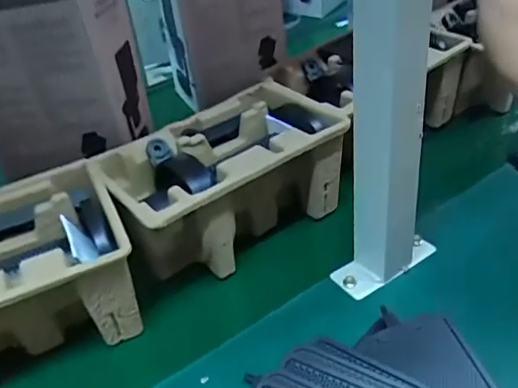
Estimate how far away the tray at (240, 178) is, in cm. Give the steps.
Edges: (123, 221), (350, 119)
True span ~ 24.8 cm
Apparent span = sqrt((350 - 123)**2 + (221 - 119)**2) = 249 px
Focal length ~ 540 px
Depth = focal length * true span / apparent span = 540 * 24.8 / 249 = 53.8 cm
